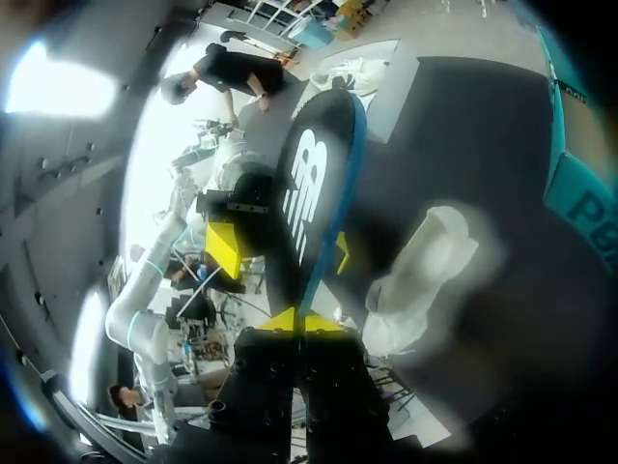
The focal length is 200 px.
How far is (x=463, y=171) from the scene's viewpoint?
266 millimetres

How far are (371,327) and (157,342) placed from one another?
49.9cm

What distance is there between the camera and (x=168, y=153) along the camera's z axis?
324.5cm

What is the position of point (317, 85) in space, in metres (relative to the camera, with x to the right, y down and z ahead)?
(0.051, -0.518, 0.573)

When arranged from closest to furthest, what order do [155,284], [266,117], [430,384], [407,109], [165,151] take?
[430,384]
[407,109]
[155,284]
[266,117]
[165,151]

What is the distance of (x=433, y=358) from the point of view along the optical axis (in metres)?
0.25

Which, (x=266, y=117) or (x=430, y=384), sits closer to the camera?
(x=430, y=384)

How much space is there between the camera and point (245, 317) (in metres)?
2.82

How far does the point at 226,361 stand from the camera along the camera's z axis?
3655 mm

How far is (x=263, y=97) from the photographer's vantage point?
124.6cm

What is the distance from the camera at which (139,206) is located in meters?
3.24

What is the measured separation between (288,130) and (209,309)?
3.46 metres

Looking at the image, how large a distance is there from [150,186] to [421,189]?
4.54 meters

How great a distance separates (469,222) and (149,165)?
15.085ft

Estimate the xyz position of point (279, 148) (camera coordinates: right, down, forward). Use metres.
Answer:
(-0.111, -0.412, 0.915)

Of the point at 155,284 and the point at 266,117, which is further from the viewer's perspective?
the point at 266,117

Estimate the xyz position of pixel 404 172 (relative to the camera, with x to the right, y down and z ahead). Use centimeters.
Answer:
(21.3, -13.0, 37.6)

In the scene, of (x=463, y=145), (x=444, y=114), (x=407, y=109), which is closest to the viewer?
(x=463, y=145)

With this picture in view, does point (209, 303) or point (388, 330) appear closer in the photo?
point (388, 330)

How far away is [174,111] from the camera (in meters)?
2.95

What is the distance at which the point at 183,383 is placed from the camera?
1316 mm

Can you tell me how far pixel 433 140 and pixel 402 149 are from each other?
0.257 feet

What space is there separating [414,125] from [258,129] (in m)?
1.24
